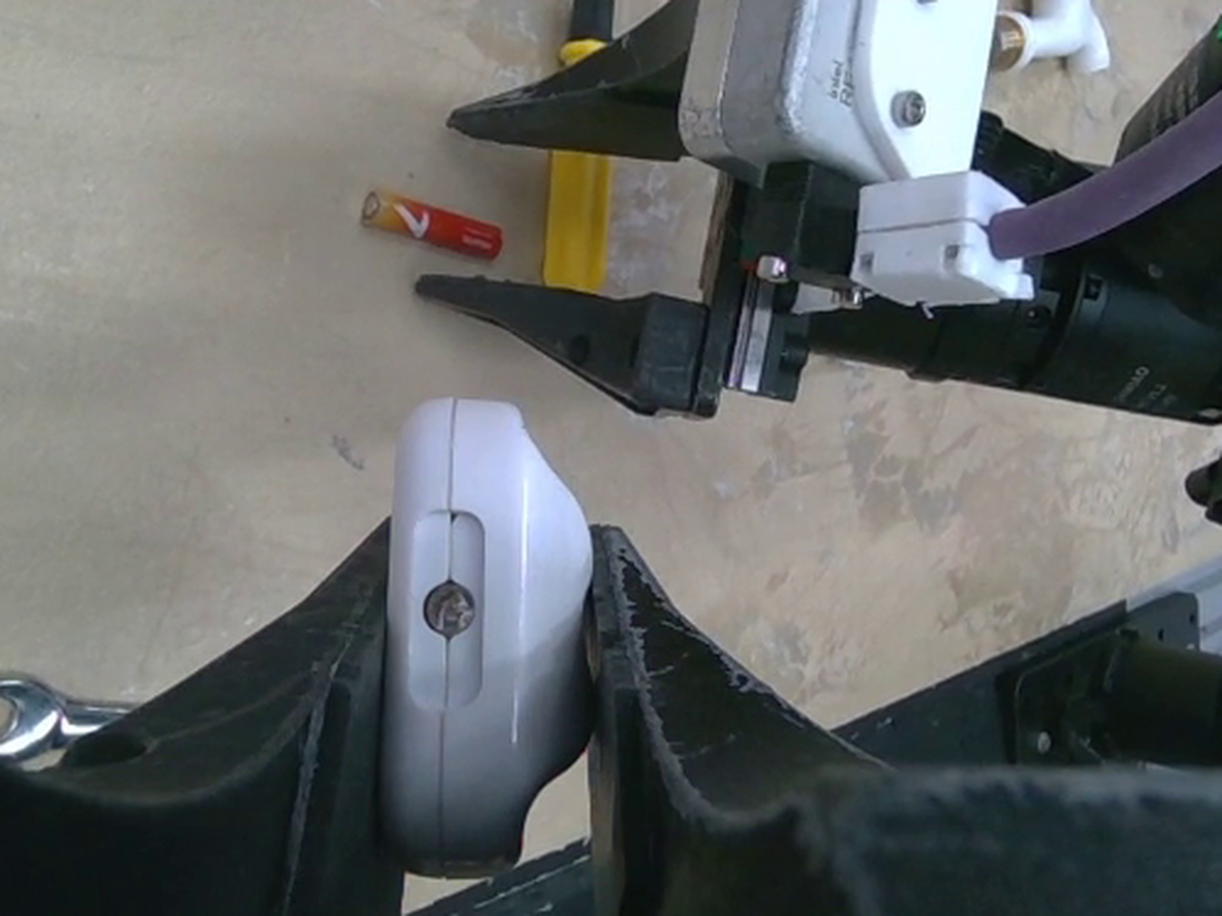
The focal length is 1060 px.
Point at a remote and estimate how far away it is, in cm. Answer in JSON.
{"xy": [486, 628], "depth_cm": 10.0}
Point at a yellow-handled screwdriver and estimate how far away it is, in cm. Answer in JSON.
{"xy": [576, 211], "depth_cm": 33.1}
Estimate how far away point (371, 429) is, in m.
0.30
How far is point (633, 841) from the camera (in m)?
0.03
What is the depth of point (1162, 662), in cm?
52.8
